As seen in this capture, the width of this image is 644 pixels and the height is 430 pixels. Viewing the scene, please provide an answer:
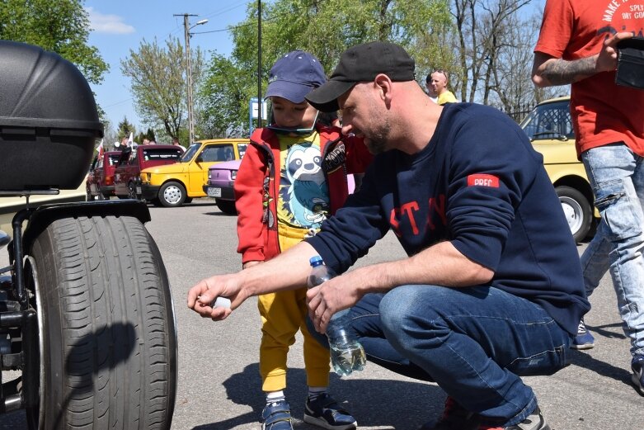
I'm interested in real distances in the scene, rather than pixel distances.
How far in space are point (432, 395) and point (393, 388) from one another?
21 centimetres

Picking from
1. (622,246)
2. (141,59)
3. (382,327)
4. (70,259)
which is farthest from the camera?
(141,59)

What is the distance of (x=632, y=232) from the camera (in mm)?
3502

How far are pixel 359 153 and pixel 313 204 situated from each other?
0.30 m

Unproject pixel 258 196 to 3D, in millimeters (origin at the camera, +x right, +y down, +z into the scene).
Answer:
(-276, -79, 3248)

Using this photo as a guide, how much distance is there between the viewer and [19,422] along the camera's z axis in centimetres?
310

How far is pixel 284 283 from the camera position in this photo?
268 centimetres

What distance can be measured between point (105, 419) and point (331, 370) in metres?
1.87

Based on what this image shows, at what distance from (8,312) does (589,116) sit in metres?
2.78

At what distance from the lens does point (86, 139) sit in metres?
2.27

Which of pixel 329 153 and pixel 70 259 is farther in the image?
pixel 329 153

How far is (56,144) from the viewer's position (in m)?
2.20

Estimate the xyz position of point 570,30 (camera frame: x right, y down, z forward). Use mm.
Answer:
(1237, -916, 3719)

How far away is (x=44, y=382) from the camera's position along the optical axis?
6.72ft

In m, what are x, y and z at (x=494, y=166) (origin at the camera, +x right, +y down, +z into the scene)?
(0.53, -0.15, 2.31)

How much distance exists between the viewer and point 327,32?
33.5 meters

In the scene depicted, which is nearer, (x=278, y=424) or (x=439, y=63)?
(x=278, y=424)

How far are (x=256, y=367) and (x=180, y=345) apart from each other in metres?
0.71

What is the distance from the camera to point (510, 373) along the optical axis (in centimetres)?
249

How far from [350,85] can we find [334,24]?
31989 mm

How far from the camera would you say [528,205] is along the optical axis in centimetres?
243

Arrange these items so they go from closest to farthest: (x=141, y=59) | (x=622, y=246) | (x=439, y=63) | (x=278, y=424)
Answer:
(x=278, y=424) → (x=622, y=246) → (x=439, y=63) → (x=141, y=59)

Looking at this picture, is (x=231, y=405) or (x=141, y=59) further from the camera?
(x=141, y=59)
